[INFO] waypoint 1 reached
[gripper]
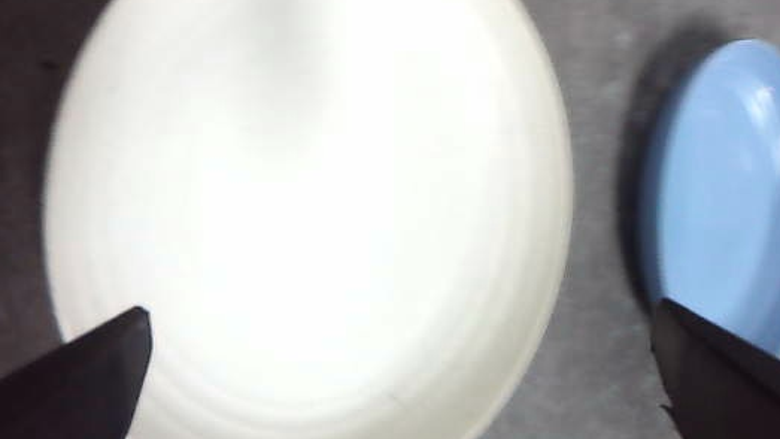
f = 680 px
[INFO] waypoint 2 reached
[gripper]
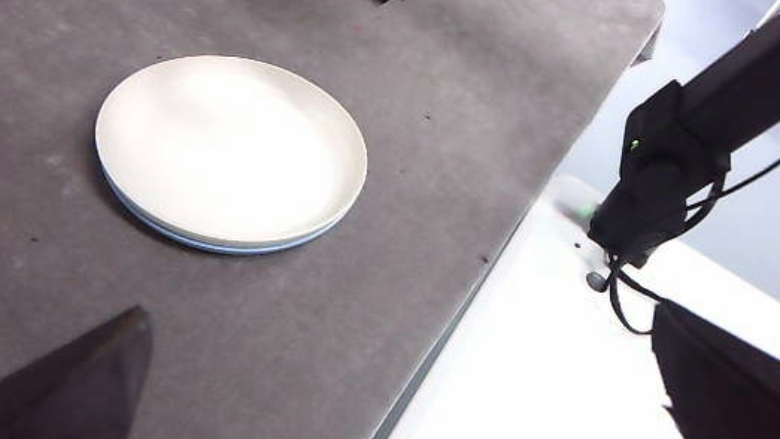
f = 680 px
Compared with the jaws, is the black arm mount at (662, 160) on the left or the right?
right
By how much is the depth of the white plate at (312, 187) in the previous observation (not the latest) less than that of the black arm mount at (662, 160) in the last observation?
285 mm
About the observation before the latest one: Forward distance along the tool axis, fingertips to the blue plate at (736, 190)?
285 mm
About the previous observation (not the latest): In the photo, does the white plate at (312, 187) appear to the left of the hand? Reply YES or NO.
YES
